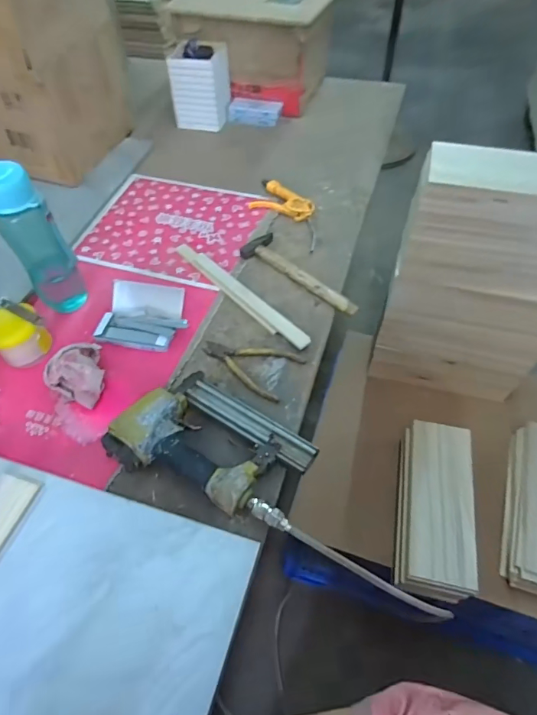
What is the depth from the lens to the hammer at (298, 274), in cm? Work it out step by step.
Opposite edges: (242, 246), (357, 309)
Real size across the line of sight: about 22.4 cm
Size in the image = sqrt((357 - 242)^2 + (309 - 246)^2) = 131 px
Focal length: about 440 px
Depth = focal length * real size / size in the image = 440 * 22.4 / 131 = 75.2 cm
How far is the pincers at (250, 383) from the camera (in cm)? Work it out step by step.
Opposite edges: (204, 351), (279, 398)
Real size across the line of sight: about 13.1 cm
Size in the image = sqrt((279 - 204)^2 + (398 - 351)^2) = 89 px
Depth = focal length * real size / size in the image = 440 * 13.1 / 89 = 64.8 cm
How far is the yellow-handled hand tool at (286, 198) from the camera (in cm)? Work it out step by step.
Opposite edges: (254, 199), (313, 215)
Real size across the line of sight: about 12.3 cm
Size in the image = sqrt((313 - 254)^2 + (215 - 199)^2) = 61 px
Depth = focal length * real size / size in the image = 440 * 12.3 / 61 = 88.7 cm
